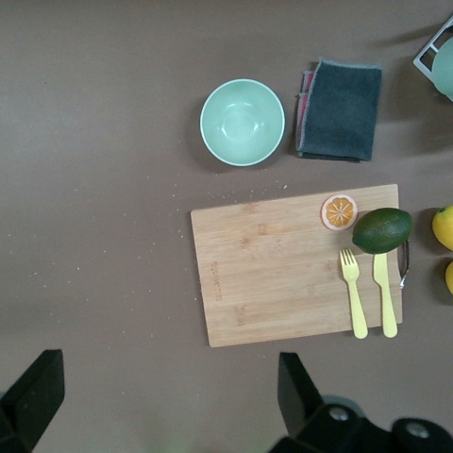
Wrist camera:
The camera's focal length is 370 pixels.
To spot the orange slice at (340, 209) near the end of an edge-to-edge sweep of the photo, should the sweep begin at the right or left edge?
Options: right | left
left
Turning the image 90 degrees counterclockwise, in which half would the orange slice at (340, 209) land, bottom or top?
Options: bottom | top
top
